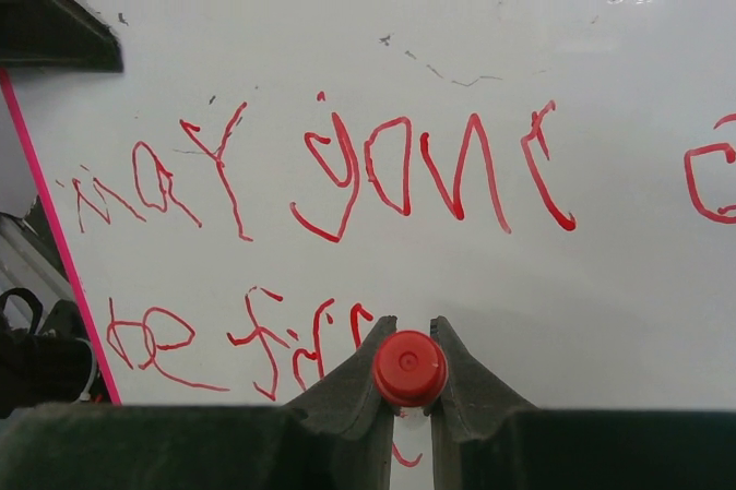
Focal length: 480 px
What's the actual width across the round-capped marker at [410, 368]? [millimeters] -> around 16 millimeters
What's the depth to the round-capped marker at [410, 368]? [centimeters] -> around 9.7 centimeters
